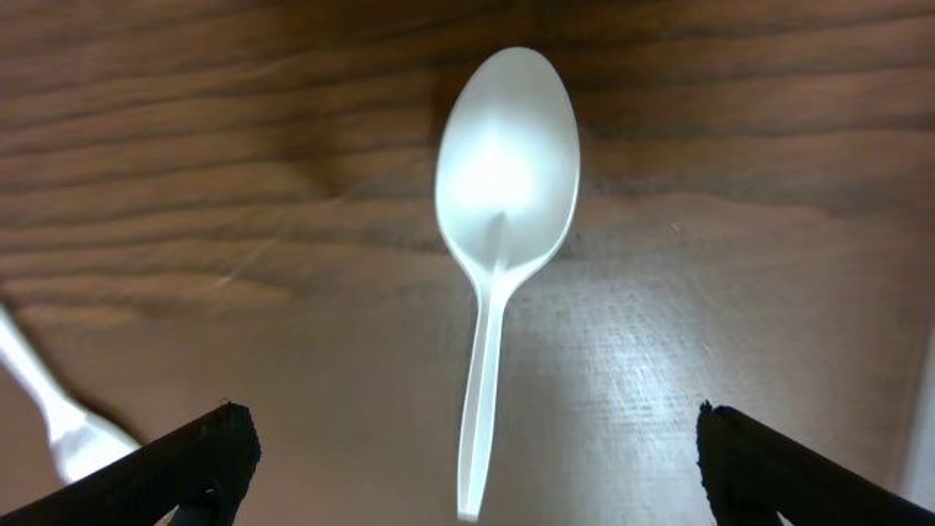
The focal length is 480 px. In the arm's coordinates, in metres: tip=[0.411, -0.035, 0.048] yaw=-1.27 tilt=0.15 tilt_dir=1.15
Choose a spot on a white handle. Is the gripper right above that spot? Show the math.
White handle: pixel (485, 357)
Spot straight below the gripper: (489, 308)
Error right in the picture ≈ -0.001 m
Error up in the picture ≈ -0.019 m
Picture right, in the arm's axes = (cos(yaw), sin(yaw)) = (cos(-1.27), sin(-1.27)) = (0.296, -0.955)
Picture up, in the arm's axes = (-sin(yaw), cos(yaw)) = (0.955, 0.296)
Move = error right * picture right + error up * picture up = -0.001 * (0.296, -0.955) + (-0.019) * (0.955, 0.296) = (-0.018, -0.005) m
Goal = tip + move = (0.411, -0.035) + (-0.018, -0.005) = (0.393, -0.040) m
Distance to move = sqrt((-0.018)^2 + (-0.005)^2) = 0.019 m
Lined up (within 0.02 m)? 0.019 < 0.02, so yes
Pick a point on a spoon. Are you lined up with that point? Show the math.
Spoon: pixel (512, 154)
Spot straight below the gripper: (489, 308)
Error right in the picture ≈ 0.006 m
Error up in the picture ≈ 0.049 m
Picture right, in the arm's axes = (cos(yaw), sin(yaw)) = (cos(-1.27), sin(-1.27)) = (0.296, -0.955)
Picture up, in the arm's axes = (-sin(yaw), cos(yaw)) = (0.955, 0.296)
Move = error right * picture right + error up * picture up = 0.006 * (0.296, -0.955) + 0.049 * (0.955, 0.296) = (0.049, 0.009) m
Goal = tip + move = (0.411, -0.035) + (0.049, 0.009) = (0.460, -0.026) m
Distance to move = sqrt(0.049^2 + 0.009^2) = 0.050 m
Lined up (within 0.02 m)? 0.050 >= 0.02, so no
